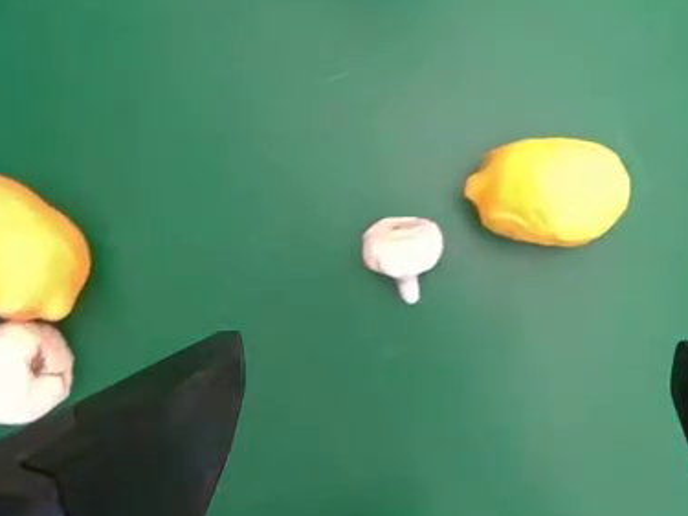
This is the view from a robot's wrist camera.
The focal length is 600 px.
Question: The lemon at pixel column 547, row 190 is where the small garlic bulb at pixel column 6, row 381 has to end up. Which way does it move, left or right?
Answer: right

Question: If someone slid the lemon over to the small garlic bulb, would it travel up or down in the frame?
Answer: down

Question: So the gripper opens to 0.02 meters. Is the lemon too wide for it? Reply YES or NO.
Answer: YES

